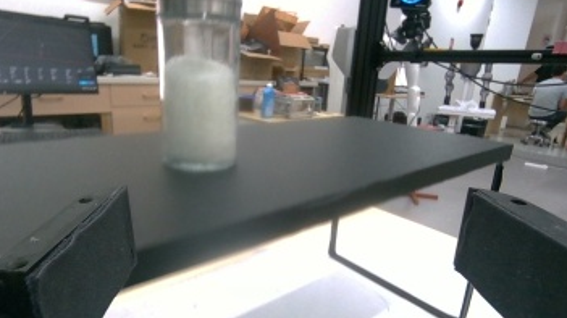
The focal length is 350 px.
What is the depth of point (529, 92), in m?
5.159
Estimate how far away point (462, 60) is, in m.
1.123
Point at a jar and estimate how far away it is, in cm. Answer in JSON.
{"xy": [197, 8], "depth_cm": 18.4}
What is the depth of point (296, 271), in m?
0.488
